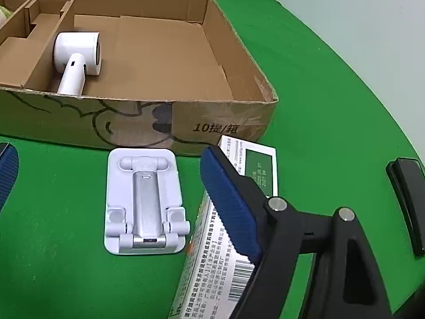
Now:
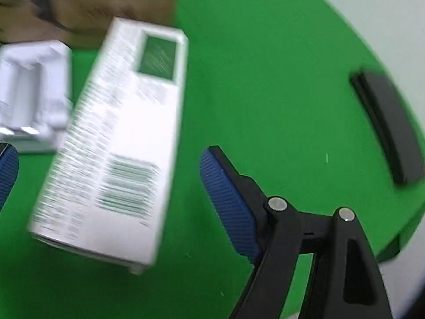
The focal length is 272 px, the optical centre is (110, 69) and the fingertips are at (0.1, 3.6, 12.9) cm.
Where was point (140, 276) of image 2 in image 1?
out of view
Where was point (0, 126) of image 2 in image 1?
[129, 234]
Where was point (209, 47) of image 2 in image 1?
[285, 153]
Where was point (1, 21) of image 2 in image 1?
[115, 126]
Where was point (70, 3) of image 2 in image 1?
[186, 120]
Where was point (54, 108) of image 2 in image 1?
[175, 217]
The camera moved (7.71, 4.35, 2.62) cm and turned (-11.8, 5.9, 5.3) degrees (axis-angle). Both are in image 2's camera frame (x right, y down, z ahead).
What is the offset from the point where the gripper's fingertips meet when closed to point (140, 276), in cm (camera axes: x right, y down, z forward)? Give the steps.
In image 1: out of view, so can't triangulate
Depth by eye ≈ 12.1 cm
Right of the camera ≈ 1.7 cm
Down from the camera ≈ 11.8 cm
From the fingertips = (right, down, depth) - fingertips = (1.7, 11.8, 12.1) - (0.1, 3.6, 12.9) = (1.6, 8.2, -0.8) cm
Is that point where the fingertips would close? no
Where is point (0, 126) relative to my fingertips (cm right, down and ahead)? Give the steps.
In image 1: (129, 234)
Lens distortion: too large to triangulate
Depth by eye ≈ 16.6 cm
Right of the camera ≈ -7.3 cm
Down from the camera ≈ 3.8 cm
From the fingertips = (right, down, depth) - fingertips = (-7.3, 3.8, 16.6) - (0.1, 3.6, 12.9) = (-7.4, 0.2, 3.7) cm
Is that point where the fingertips would close? no
